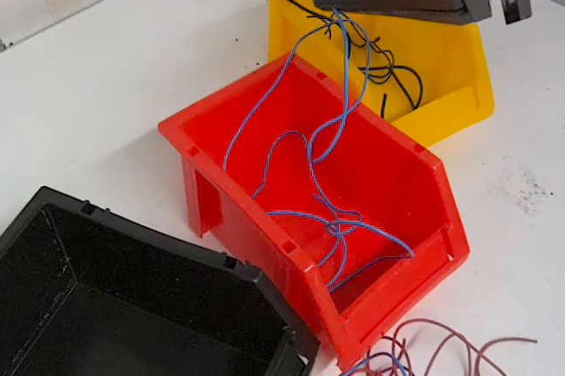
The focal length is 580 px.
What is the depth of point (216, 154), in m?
0.419
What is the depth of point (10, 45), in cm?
58.2
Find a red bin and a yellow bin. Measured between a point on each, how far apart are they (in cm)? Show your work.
Red bin: at (382, 178), depth ≈ 40.6 cm
Yellow bin: at (439, 78), depth ≈ 49.8 cm
Gap in the image plane ≈ 10.8 cm
Depth gap = 49.8 - 40.6 = 9.2 cm
Total distance = sqrt(gap in the image plane^2 + depth gap^2) = sqrt(10.8^2 + 9.2^2) = 14.2 cm
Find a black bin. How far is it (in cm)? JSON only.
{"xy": [110, 341], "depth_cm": 36.7}
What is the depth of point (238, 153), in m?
0.437
